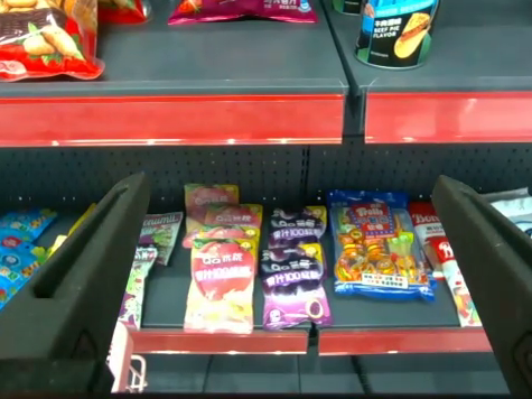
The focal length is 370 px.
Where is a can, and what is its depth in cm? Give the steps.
Location: (397, 16)
Edge pixels: (362, 23), (430, 35)
Size in the image = sqrt((430 - 362)^2 + (35 - 23)^2) = 69 px
True size: about 5.8 cm
Depth = focal length * true size / size in the image = 370 * 5.8 / 69 = 31.1 cm
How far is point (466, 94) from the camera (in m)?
0.280
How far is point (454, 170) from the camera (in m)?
0.734
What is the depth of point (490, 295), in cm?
9.7
